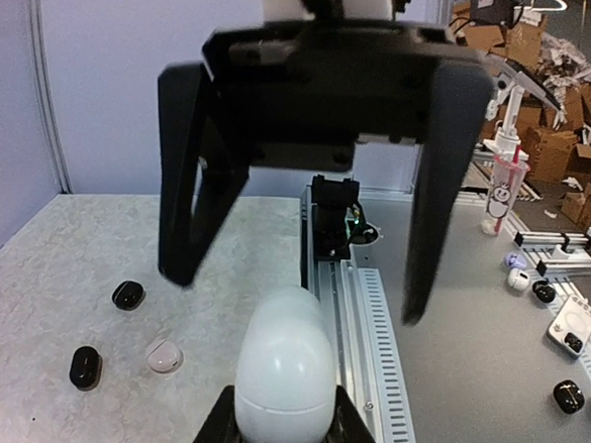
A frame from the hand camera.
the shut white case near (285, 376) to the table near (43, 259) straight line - 73cm
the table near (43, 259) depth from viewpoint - 58cm
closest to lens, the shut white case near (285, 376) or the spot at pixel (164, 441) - the shut white case near (285, 376)
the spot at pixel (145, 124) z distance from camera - 81cm
